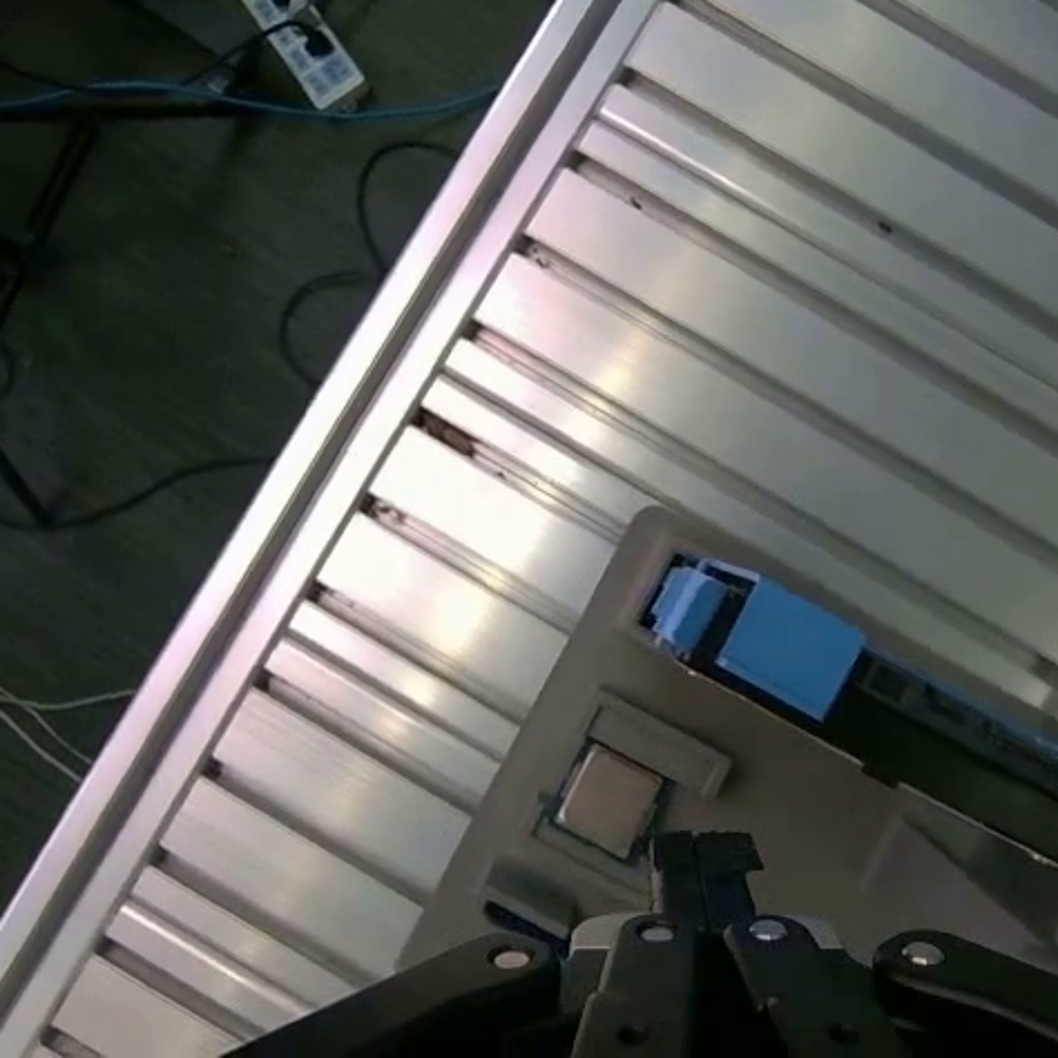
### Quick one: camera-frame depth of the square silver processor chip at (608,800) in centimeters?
32.7 centimeters

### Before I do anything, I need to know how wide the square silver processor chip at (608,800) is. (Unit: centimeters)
3.4 centimeters

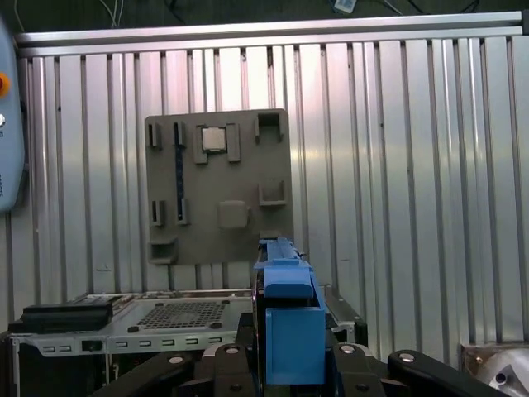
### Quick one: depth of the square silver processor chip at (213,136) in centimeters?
46.7 centimeters

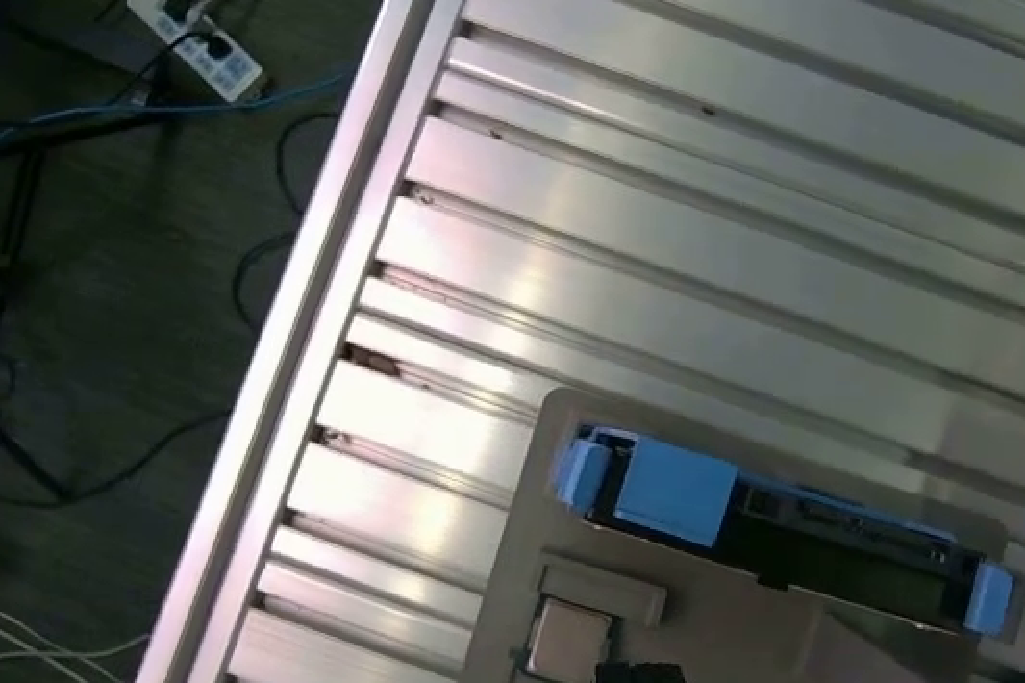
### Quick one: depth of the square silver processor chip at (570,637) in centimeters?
32.8 centimeters

